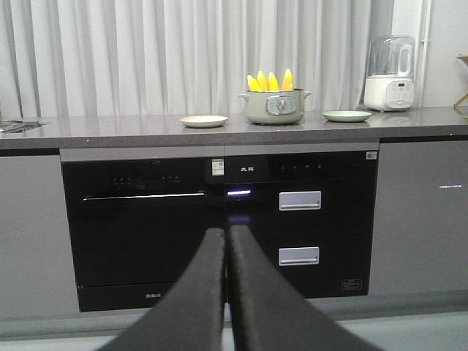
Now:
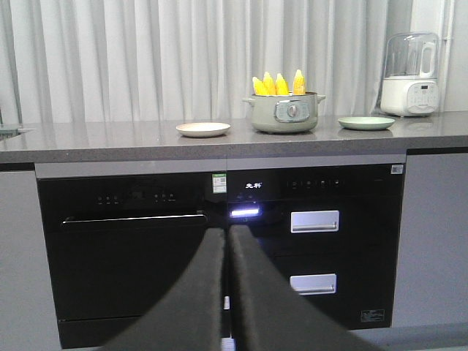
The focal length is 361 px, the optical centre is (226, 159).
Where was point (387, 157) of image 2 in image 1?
[362, 145]
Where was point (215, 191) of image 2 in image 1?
[214, 173]
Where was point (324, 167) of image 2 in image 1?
[308, 153]
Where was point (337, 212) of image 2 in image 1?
[319, 192]
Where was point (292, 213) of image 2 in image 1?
[281, 194]
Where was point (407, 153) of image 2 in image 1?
[380, 142]
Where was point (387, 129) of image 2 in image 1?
[364, 121]
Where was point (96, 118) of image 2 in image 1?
[107, 112]
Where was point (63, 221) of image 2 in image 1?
[84, 199]
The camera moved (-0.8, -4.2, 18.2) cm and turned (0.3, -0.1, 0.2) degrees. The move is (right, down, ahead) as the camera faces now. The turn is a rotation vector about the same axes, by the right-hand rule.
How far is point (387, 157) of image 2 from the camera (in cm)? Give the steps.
In image 1: (362, 145)
Lens distortion: small
With the camera's turn undone = (362, 145) rotated by (-0.3, 0.1, -0.2) degrees = (363, 146)
Shift in x = 363 - 387 = -24 px
Pixels from centre = 363 - 226 = 137 px
Depth = (focal length * move right - pixels from centre * move ahead) / shift = (361 * (-0.8) - 137 * 18.2) / (-24) = (-288.8 - 2493.4) / (-24) = -2782.2 / (-24) = 115.9 cm
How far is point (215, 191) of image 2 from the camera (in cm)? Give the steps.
In image 1: (214, 173)
Lens distortion: small
With the camera's turn undone = (214, 173) rotated by (-0.3, 0.1, -0.2) degrees = (215, 175)
Shift in y = 175 - 191 = -16 px
Pixels from centre = 175 - 159 = 16 px
Depth = (focal length * move down - pixels from centre * move ahead) / shift = (361 * (-4.2) - 16 * 18.2) / (-16) = (-1516.2 - 291.2) / (-16) = -1807.4 / (-16) = 113.0 cm
